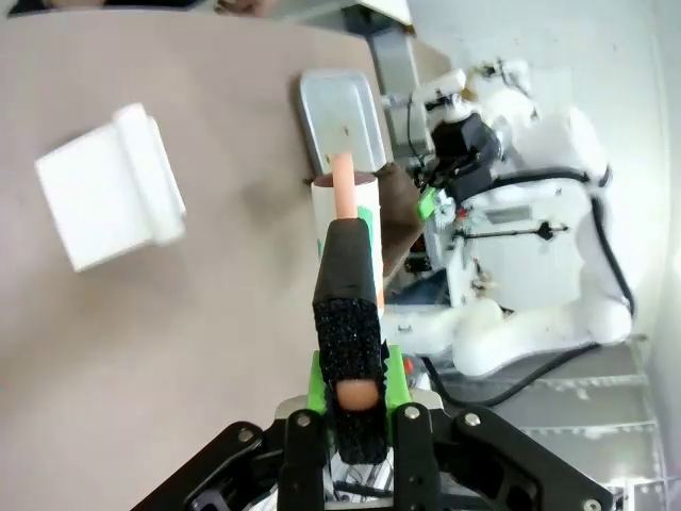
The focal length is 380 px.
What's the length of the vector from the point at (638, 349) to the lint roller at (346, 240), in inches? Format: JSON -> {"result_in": 182.2}
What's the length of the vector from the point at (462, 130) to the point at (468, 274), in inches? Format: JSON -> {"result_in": 87.9}
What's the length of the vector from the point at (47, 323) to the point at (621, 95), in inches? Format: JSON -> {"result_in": 168.0}
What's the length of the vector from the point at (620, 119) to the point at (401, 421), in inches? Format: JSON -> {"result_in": 163.2}
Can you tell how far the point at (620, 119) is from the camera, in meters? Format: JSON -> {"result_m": 2.878}
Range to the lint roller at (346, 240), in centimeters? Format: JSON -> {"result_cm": 14.1}
